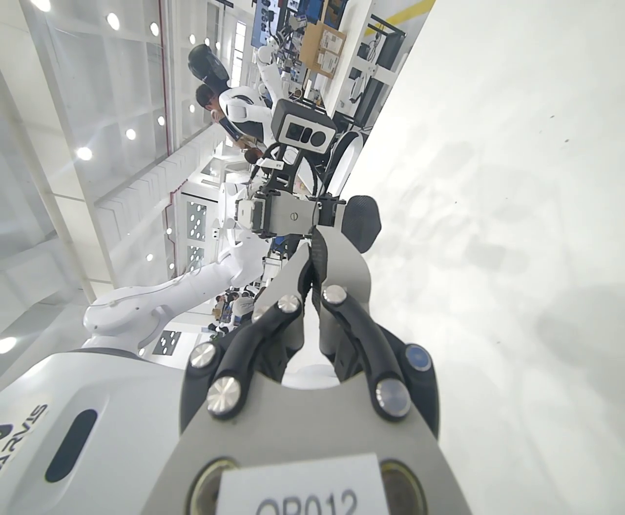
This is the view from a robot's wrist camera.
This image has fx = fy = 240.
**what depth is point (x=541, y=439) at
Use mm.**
139 millimeters.

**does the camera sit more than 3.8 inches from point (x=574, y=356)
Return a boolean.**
True

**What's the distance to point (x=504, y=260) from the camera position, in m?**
0.185 meters.

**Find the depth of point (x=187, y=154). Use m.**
5.237 meters.

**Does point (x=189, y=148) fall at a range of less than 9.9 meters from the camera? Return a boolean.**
True

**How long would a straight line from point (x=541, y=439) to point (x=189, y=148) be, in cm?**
661.1 centimeters.

